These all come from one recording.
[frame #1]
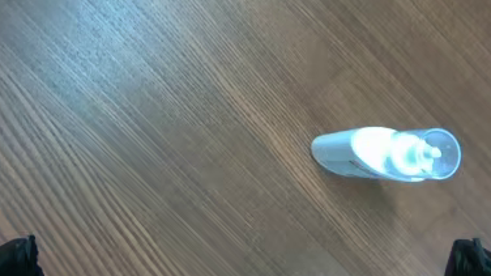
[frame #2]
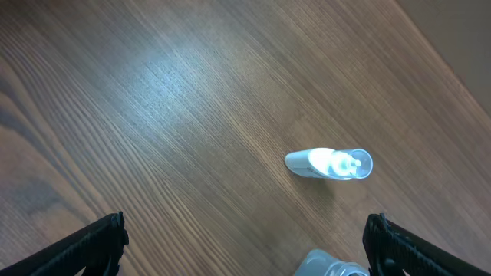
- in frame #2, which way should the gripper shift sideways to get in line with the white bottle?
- Right
